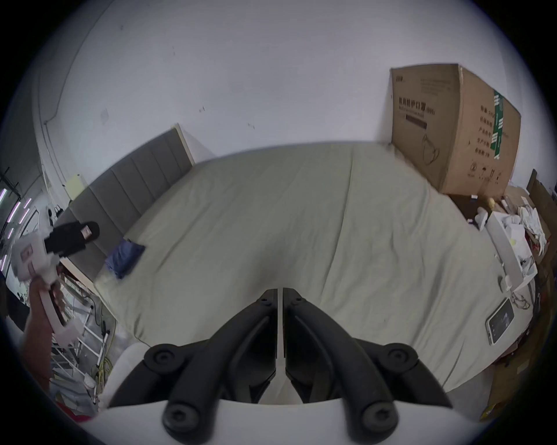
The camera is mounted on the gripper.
Does the point at (320,247) fall at a range of less than 7 inches from the camera? Yes or no? no
Work out how far the point at (320,247) is from the point at (226,136). No need to be exact. 42 inches
Which is nearest the camera out of the point at (256,189) and the point at (327,102)? the point at (256,189)
Measured from the camera, is the point at (244,109) farther than the point at (226,136)? Yes or no? no
